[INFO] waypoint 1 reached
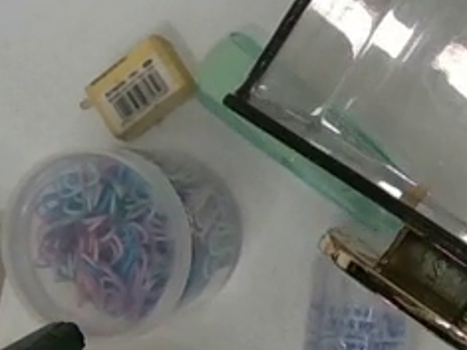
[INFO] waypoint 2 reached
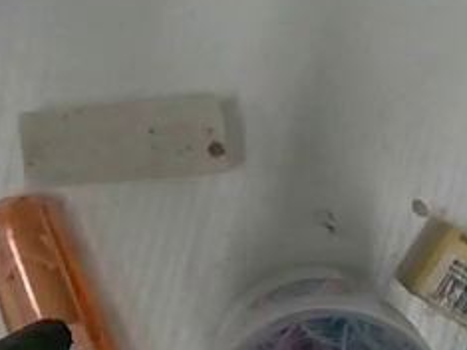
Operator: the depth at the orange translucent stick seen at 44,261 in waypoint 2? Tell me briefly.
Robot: About 21.4 centimetres.
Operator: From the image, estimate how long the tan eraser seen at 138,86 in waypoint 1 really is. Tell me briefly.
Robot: Best guess, 3.5 centimetres.
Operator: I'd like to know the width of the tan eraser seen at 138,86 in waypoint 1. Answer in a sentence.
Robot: My estimate is 2.4 centimetres.
